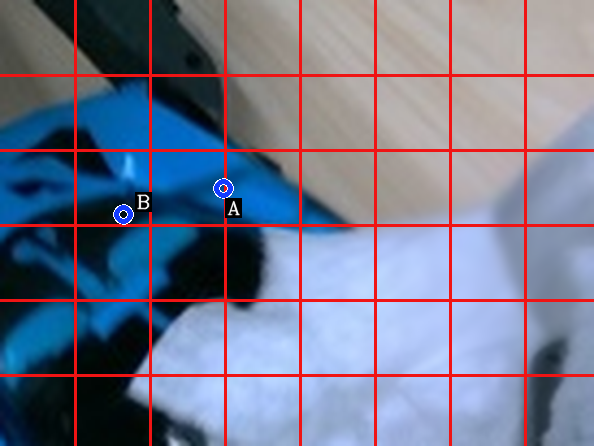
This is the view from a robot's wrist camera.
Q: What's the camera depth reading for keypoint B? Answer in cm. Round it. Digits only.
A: 15
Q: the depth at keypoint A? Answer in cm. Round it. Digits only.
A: 15
